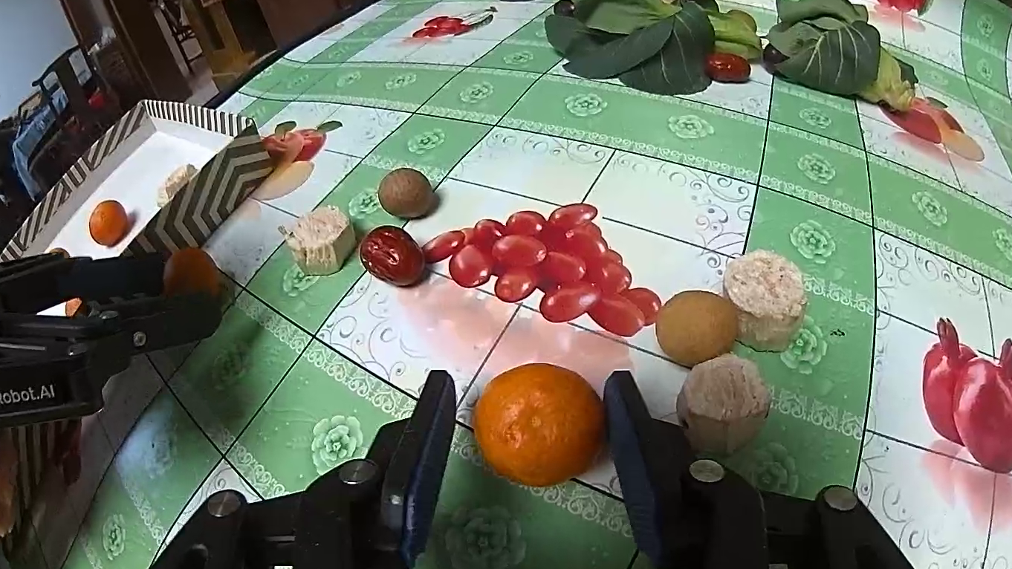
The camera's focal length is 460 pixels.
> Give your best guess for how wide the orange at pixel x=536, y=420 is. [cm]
3.3 centimetres
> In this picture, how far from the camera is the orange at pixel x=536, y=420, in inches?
4.1 inches
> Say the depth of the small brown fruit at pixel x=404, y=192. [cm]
18.4 centimetres
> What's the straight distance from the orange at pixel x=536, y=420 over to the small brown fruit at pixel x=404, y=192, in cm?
11.7 centimetres
